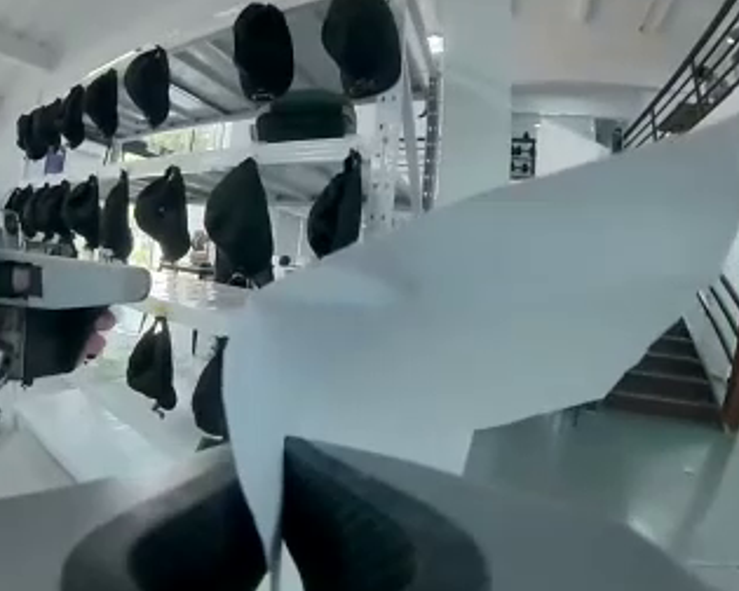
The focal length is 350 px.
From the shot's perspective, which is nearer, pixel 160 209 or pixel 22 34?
pixel 160 209

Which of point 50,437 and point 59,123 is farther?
point 50,437

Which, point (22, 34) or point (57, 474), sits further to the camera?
point (22, 34)

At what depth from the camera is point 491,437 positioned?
212.9 centimetres

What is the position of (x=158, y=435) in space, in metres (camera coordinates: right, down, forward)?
(-0.600, 0.429, 0.885)

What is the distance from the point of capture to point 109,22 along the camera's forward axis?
64.33 inches

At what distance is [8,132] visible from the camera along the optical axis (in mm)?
2458

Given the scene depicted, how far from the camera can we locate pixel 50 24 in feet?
5.063

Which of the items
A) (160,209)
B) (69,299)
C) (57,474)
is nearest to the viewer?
(69,299)

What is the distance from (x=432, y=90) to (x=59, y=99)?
158.2cm

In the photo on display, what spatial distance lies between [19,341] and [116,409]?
1035mm

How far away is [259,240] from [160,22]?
208.0 centimetres

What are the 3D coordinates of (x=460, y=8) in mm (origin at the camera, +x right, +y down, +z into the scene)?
(349, -923, 971)

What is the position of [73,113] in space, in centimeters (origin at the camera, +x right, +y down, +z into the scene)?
(-110.9, -70.9, 94.5)

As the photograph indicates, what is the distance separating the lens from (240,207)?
671 millimetres

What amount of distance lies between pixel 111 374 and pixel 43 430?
28.95 inches

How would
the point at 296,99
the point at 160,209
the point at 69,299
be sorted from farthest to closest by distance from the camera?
the point at 296,99 → the point at 160,209 → the point at 69,299

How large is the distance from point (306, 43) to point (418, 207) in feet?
1.908

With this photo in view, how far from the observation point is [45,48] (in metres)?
1.807

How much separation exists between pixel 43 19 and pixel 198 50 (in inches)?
93.57

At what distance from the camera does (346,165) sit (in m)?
0.668

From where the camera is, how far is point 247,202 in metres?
0.680

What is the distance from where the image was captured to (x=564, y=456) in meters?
1.958
